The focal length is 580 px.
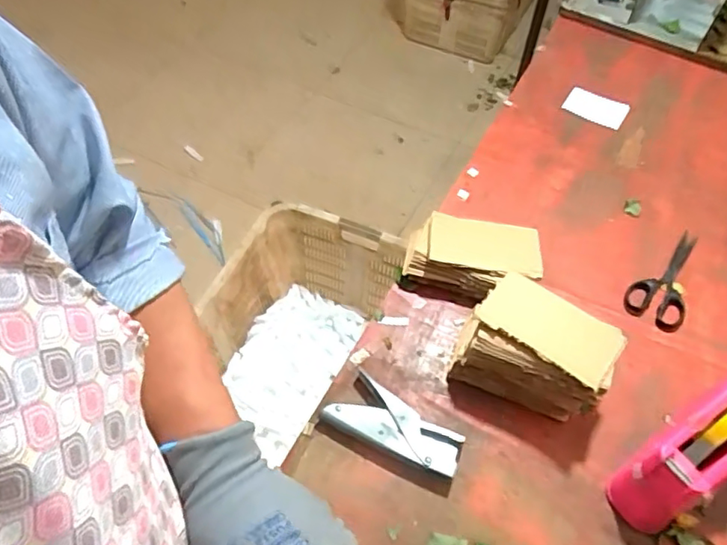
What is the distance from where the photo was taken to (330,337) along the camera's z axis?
1.54 metres

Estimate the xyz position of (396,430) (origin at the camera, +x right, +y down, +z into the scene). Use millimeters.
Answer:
(35, 168, 609)

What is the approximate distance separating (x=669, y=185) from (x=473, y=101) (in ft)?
4.19

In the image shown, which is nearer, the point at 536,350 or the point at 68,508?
the point at 68,508

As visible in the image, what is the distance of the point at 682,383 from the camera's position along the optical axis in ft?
2.18

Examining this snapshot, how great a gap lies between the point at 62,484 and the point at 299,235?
1.24 meters

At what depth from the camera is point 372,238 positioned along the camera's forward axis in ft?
4.43

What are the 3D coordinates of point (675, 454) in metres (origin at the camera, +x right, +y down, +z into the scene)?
(0.289, 0.168, 0.531)

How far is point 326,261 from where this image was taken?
1523 mm

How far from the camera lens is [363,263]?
1458mm

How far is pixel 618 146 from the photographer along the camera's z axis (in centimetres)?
86.6

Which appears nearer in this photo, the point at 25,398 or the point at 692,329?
the point at 25,398

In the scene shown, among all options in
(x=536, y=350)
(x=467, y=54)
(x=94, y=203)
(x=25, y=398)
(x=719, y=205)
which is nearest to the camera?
(x=25, y=398)

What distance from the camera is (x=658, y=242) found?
78.0 centimetres

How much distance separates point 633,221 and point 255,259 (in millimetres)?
853

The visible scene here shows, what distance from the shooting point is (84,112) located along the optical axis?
0.39 meters

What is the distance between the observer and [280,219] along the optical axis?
1.38 meters

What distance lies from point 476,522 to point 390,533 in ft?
0.29

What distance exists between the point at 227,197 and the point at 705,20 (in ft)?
4.61

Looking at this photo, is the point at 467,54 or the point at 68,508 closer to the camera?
the point at 68,508

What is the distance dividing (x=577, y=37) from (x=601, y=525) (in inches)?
32.55

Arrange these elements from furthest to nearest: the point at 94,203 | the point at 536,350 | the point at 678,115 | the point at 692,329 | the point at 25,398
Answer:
the point at 678,115 > the point at 692,329 > the point at 536,350 > the point at 94,203 > the point at 25,398

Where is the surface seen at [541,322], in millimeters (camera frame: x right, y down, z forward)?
(187, 53, 603)
